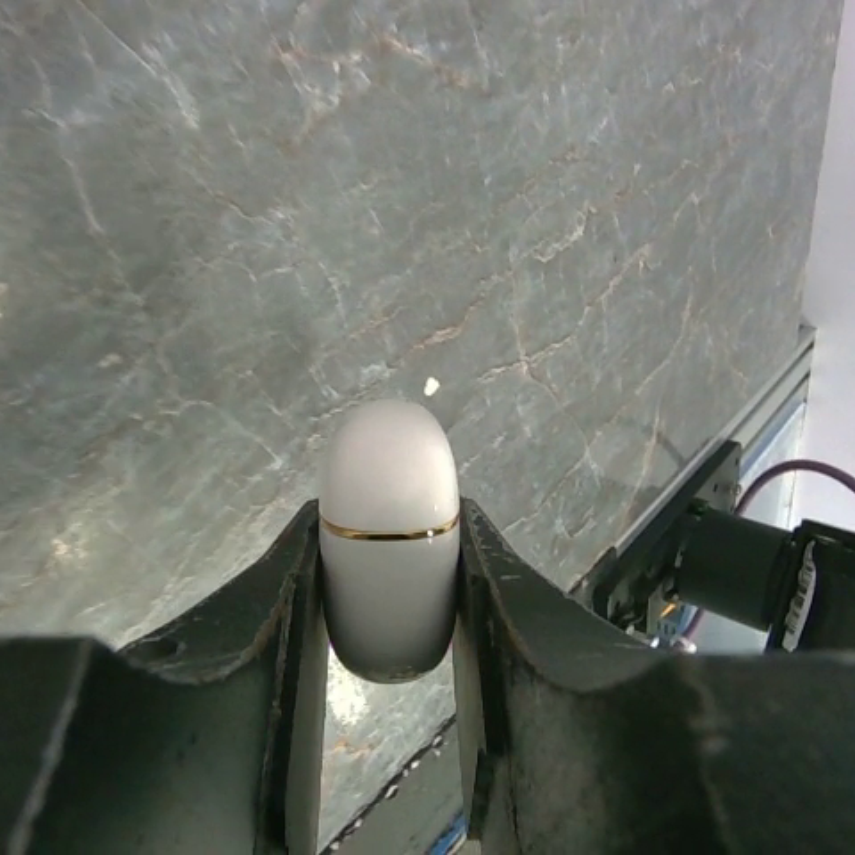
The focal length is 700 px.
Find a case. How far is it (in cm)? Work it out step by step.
Pixel: (389, 478)
Endpoints: (389, 399), (389, 683)
Size in pixels = 683 - 399 = 284 px
Real size ~ 4.5 cm
Depth = focal length * real size / size in pixels = 700 * 4.5 / 284 = 11.1 cm
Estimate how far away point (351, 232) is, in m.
0.195
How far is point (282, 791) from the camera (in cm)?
7.6
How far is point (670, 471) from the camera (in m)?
0.429
